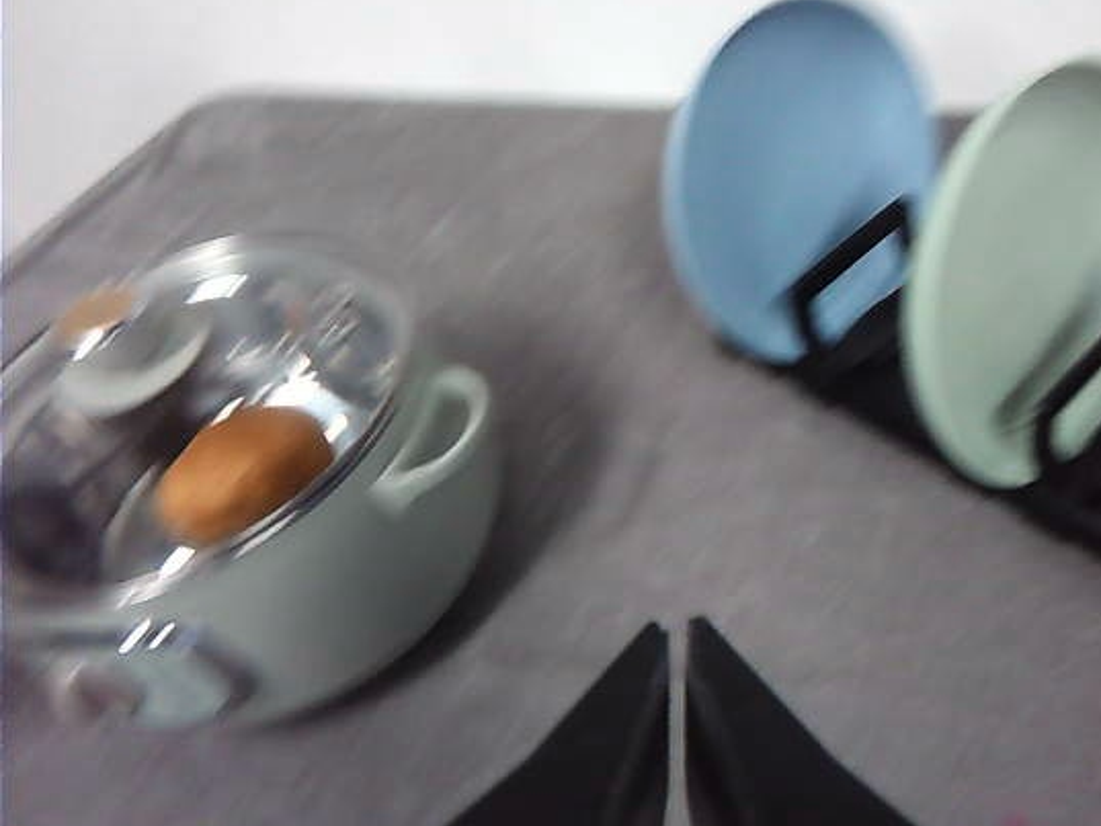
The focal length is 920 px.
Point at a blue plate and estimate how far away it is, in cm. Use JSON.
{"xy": [804, 126], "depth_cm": 52.5}
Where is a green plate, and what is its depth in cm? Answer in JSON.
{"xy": [1054, 218], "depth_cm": 45.0}
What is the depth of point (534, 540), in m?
0.526
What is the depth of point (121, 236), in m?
0.853
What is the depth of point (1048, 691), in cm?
41.5
